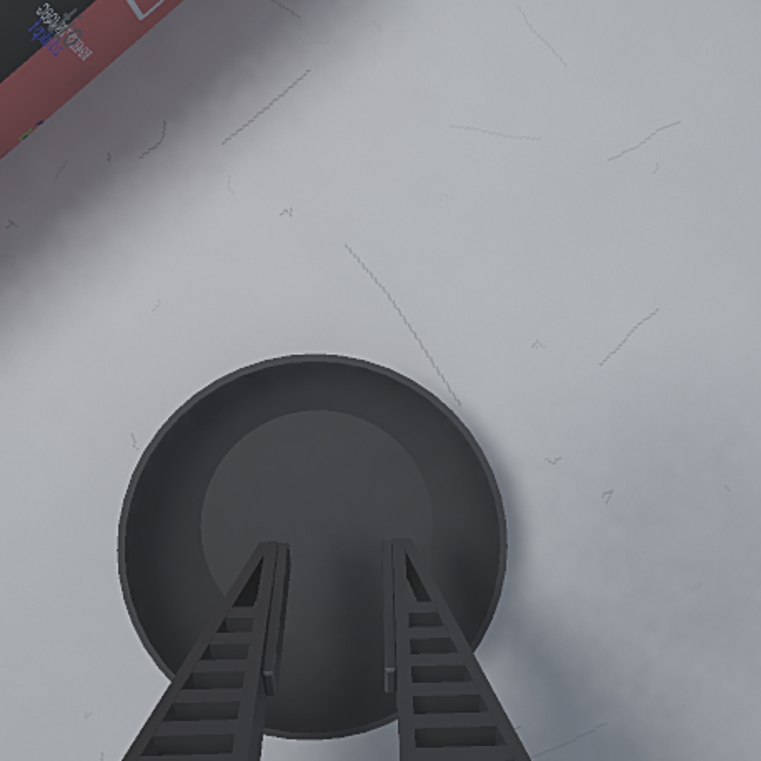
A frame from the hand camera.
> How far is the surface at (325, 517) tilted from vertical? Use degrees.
90
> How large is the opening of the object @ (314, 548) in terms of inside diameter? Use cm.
8
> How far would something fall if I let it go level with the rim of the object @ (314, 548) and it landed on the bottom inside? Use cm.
2
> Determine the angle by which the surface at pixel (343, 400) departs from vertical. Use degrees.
54
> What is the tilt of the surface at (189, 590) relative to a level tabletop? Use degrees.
41
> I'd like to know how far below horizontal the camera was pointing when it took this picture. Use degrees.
86
